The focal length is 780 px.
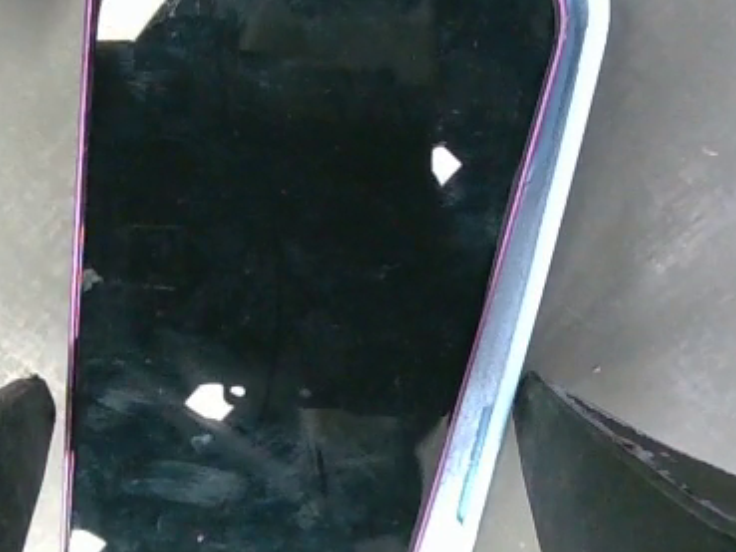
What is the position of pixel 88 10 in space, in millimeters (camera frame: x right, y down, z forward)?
(-42, -40, 115)

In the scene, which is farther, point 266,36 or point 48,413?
point 48,413

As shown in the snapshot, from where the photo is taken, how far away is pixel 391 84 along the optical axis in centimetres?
12.0

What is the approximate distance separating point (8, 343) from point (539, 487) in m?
0.110

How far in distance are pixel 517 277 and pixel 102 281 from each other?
0.070 m

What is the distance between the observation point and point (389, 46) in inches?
4.64

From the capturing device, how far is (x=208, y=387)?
5.42 inches

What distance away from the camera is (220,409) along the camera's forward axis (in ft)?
0.457

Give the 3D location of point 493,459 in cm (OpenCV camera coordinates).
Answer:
(2.3, 3.5, 14.9)

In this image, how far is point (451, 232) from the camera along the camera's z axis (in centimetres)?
12.8

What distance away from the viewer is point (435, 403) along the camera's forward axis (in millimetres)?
140

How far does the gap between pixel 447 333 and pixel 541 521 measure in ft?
0.120

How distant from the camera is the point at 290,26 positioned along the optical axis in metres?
0.116

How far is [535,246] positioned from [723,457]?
0.210ft

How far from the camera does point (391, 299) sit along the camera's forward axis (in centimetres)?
13.2

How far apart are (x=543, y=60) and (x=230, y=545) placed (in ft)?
0.345

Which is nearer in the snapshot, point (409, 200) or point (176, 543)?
point (409, 200)

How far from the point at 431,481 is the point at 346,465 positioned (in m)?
0.016

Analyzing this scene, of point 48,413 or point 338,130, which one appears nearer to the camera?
point 338,130

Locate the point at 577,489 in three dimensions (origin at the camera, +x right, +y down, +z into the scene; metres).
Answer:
(0.031, 0.032, 0.120)

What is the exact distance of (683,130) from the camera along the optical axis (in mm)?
136
